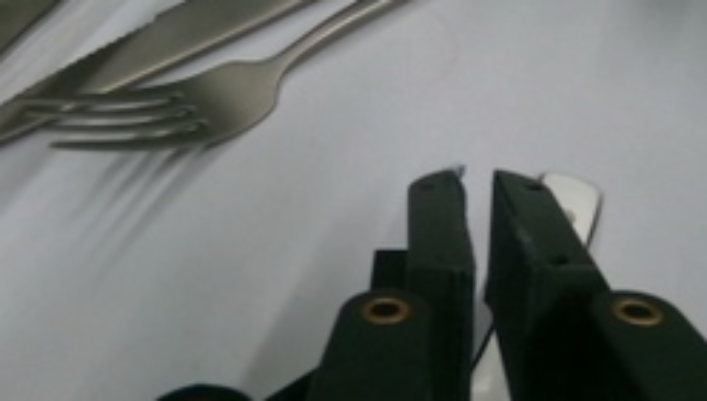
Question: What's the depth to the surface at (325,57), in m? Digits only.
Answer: 0.175

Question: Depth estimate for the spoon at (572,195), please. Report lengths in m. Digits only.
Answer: 0.154

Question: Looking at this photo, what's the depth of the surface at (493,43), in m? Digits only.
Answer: 0.180

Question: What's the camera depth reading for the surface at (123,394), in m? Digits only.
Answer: 0.130

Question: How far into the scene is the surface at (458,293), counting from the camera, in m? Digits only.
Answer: 0.076

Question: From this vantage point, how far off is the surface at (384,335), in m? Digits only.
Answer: 0.066

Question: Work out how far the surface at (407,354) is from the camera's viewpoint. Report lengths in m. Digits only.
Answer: 0.063

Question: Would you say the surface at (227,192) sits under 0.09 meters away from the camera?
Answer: no

